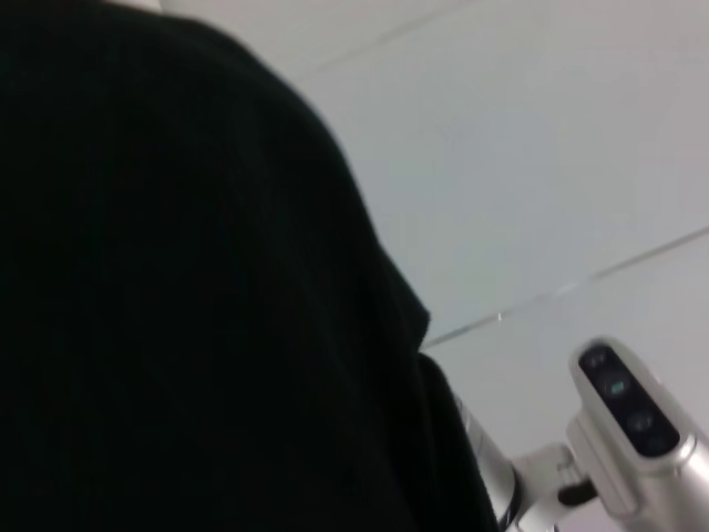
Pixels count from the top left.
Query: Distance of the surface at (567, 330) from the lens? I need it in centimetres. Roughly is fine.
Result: 73
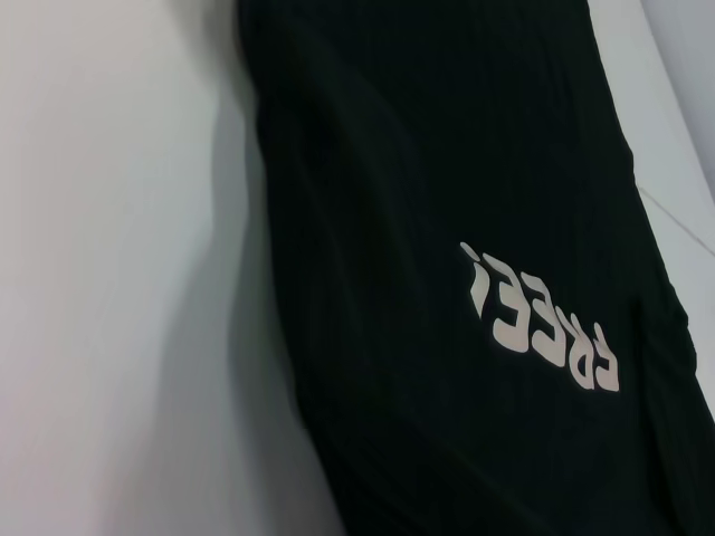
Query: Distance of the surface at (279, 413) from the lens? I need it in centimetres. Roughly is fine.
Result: 22
